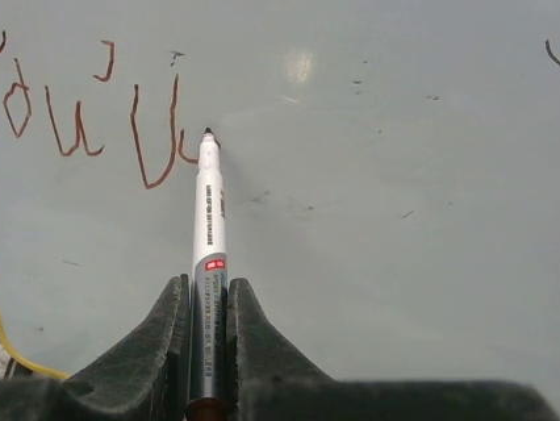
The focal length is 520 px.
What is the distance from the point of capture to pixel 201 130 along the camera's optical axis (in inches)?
8.34

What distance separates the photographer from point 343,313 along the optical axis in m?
0.24

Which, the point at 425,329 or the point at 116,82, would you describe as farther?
the point at 425,329

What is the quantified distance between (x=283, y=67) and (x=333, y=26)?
0.02 m

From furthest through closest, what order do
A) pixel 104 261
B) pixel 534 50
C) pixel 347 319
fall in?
pixel 104 261
pixel 347 319
pixel 534 50

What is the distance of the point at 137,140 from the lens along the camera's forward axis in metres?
0.22

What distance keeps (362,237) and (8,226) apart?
0.19m

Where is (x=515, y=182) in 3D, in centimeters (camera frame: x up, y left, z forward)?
(1.0, -8.4, 19.1)

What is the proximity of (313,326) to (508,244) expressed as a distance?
9.7 centimetres

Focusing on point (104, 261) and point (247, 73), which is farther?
point (104, 261)

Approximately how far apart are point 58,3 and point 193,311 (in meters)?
0.15

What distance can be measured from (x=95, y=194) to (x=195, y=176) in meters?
0.06

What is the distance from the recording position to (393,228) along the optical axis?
21.3 centimetres

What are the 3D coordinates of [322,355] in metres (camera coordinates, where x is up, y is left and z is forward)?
(-0.074, -0.021, 0.262)

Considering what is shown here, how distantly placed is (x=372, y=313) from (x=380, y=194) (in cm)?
6.3

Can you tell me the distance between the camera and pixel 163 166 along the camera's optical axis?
8.89 inches

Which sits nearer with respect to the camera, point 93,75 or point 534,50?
point 534,50

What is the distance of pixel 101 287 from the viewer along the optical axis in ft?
0.91

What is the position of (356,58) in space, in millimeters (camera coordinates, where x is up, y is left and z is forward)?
(53, -26, 183)

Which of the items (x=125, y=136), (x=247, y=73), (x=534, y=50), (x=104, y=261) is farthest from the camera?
(x=104, y=261)

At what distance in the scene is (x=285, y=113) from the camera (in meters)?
0.20

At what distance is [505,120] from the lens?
7.15 inches

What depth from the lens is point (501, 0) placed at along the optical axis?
0.16 meters
